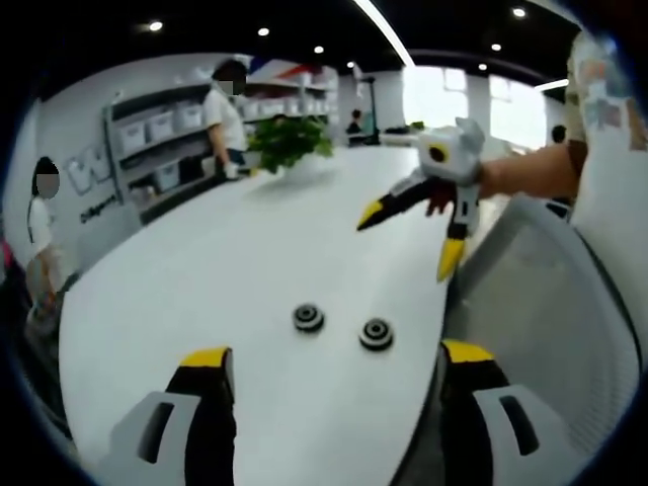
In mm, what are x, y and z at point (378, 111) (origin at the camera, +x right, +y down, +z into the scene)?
(1101, -3178, 4170)

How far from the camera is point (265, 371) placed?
22.9 centimetres

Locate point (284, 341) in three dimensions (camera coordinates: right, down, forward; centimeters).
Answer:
(-6.3, 12.5, 26.7)

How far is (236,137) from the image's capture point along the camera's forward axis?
1.24 m

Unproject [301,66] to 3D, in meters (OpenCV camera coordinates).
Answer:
(-0.540, -3.359, 2.868)

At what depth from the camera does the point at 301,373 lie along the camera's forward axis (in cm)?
22.6

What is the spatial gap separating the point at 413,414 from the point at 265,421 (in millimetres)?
160

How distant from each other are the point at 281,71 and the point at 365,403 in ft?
14.06

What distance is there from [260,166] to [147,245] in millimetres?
560

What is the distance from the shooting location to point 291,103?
8.935 feet

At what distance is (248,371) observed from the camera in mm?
229

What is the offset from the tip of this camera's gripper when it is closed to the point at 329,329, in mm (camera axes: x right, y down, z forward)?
(-5, 51, 163)

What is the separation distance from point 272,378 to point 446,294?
0.920 feet

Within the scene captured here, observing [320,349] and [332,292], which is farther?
[332,292]

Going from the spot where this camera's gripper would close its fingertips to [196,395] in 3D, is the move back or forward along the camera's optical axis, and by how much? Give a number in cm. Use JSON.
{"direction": "back", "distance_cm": 5.8}

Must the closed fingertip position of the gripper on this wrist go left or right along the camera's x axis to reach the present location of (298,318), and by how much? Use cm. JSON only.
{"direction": "left", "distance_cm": 4.7}

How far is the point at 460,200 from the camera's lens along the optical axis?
0.22 metres

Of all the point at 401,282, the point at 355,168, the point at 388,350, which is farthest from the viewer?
the point at 355,168

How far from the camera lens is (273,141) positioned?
733mm

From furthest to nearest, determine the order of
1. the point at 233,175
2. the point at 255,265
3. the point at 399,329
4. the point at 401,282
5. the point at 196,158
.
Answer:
the point at 196,158 > the point at 233,175 > the point at 255,265 > the point at 401,282 > the point at 399,329

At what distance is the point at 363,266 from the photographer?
1.258 ft

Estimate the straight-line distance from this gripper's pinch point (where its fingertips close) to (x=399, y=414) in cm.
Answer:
14.6

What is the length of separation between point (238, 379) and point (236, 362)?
26 mm

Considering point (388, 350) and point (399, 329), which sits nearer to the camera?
point (388, 350)

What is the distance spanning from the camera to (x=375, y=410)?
0.585 feet

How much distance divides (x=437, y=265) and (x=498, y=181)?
190 mm

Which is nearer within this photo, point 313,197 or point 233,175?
point 313,197
